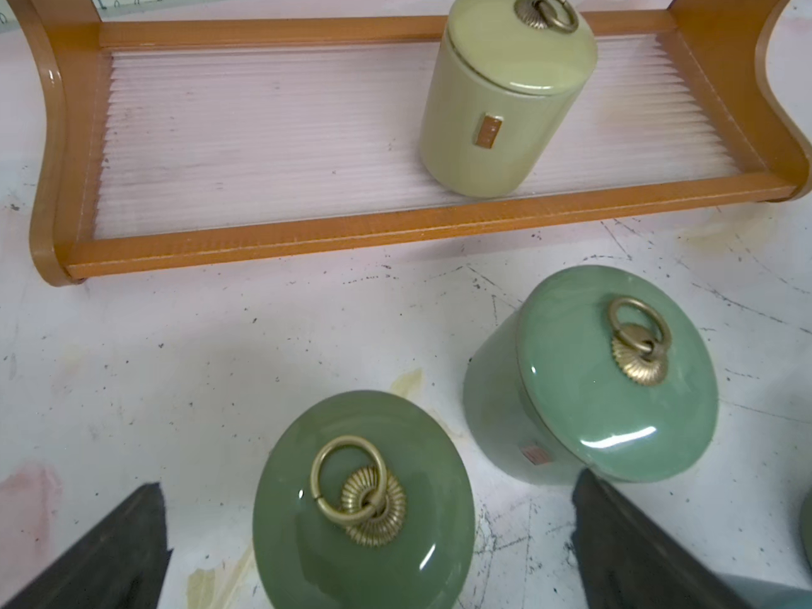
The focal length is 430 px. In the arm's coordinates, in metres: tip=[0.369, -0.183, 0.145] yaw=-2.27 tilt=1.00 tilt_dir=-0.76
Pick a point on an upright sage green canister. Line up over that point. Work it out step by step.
Upright sage green canister: pixel (362, 554)
Spot straight below the gripper: (361, 513)
Offset right in the image ≈ 0.002 m
Offset up in the image ≈ -0.010 m
Image right, in the arm's axes = (cos(yaw), sin(yaw)) = (cos(-2.27), sin(-2.27)) = (-0.644, -0.765)
Image up, in the arm's axes = (-sin(yaw), cos(yaw)) = (0.765, -0.644)
Move = offset right * image right + offset up * image up = 0.002 * (-0.644, -0.765) + (-0.010) * (0.765, -0.644) = (-0.009, 0.005) m
Target = tip + move = (0.369, -0.183) + (-0.009, 0.005) = (0.360, -0.178) m
Distance to move = sqrt((-0.009)^2 + 0.005^2) = 0.010 m
Lined up before moving (within 0.02 m)? 0.010 < 0.02, so yes
